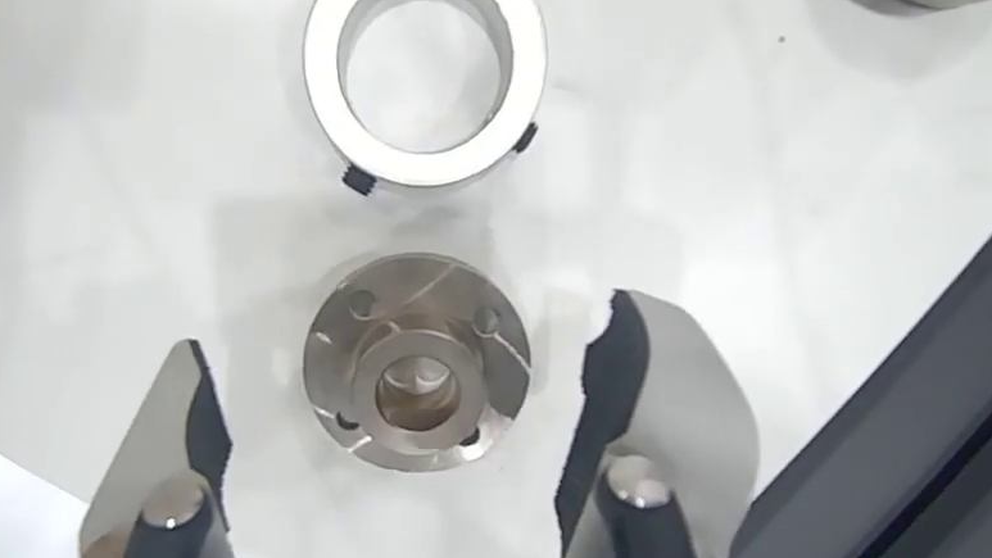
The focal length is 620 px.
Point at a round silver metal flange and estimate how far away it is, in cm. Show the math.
Location: (419, 354)
Opposite edges: (304, 362), (529, 362)
Span in the image = 529 − 304 = 225 px
Actual span ≈ 4.8 cm
Depth = focal length × actual span ÷ span in the image = 620 × 4.8 ÷ 225 = 13.2 cm
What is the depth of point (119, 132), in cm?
14.0
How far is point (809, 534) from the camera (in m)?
0.785
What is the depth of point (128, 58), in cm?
13.5
